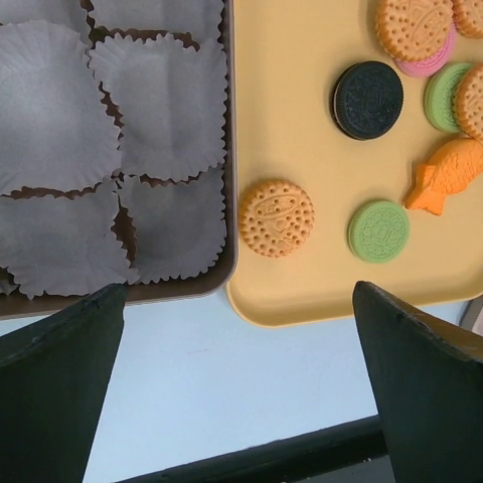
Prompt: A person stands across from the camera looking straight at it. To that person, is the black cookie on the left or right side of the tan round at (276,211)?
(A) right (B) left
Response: B

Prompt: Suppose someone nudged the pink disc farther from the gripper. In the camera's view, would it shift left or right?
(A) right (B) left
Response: A

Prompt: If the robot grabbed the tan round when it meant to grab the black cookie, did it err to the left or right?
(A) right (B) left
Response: B

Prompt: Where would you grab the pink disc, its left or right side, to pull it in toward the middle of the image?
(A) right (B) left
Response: B

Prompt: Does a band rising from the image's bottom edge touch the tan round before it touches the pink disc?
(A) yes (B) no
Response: A

